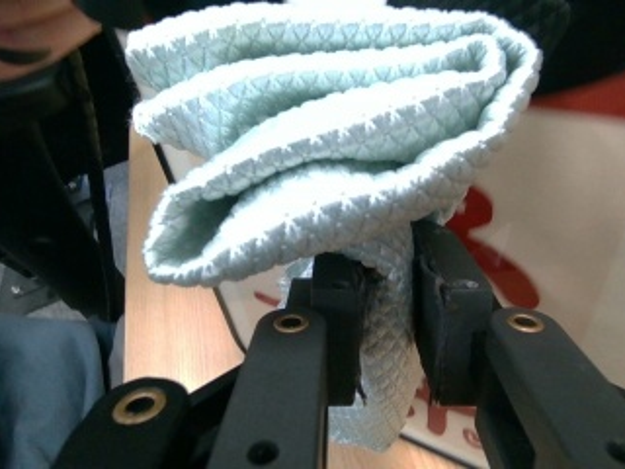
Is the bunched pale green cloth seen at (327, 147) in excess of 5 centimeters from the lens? Yes
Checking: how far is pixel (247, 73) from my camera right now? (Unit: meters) 0.076 meters
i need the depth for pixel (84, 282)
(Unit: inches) 16.4 inches
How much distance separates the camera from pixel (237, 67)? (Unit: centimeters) 7.7 centimeters
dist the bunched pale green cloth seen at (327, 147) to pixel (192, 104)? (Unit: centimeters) 2.7 centimeters
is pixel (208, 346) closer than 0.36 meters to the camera Yes
